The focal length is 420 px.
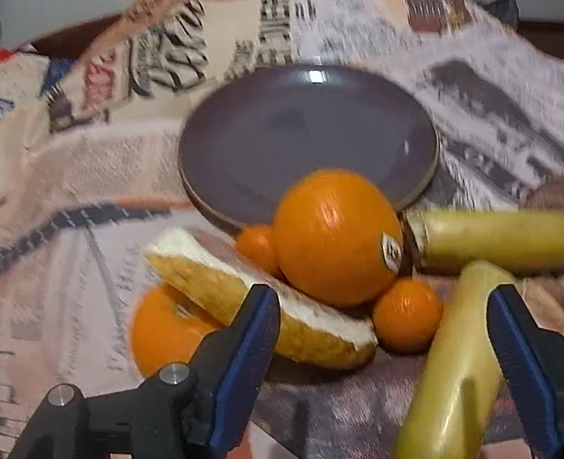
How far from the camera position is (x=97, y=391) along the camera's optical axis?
0.642ft

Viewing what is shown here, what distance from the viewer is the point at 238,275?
17.3 centimetres

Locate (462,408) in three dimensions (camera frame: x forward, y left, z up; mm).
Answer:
(146, -68, -74)

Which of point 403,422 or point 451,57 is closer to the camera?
point 403,422

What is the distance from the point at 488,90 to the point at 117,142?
34.7 centimetres

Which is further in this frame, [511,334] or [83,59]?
[83,59]

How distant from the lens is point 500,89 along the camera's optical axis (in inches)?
14.02

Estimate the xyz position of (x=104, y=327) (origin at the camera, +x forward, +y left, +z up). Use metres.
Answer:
(0.219, 0.104, -0.056)

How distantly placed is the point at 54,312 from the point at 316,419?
0.538ft

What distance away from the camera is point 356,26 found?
494 mm

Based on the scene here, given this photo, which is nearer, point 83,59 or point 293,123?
point 293,123

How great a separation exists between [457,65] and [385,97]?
0.120 meters

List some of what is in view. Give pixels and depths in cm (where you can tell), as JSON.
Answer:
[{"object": "empty round purple plate", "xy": [310, 137], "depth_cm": 31.8}, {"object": "patterned cloth", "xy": [519, 130], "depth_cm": 31.1}, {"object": "printed cloth", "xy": [14, 184]}, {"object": "small mandarin", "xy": [258, 248], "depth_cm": 22.3}, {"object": "big round orange", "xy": [337, 245], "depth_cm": 18.0}, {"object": "pomelo wedge", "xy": [315, 332], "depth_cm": 17.1}]

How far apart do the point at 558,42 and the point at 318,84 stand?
2043mm

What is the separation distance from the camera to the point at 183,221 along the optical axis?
0.891 feet

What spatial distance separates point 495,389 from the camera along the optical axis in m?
0.153

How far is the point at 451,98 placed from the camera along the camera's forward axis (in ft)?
1.116

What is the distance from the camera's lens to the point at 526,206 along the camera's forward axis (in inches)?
9.88
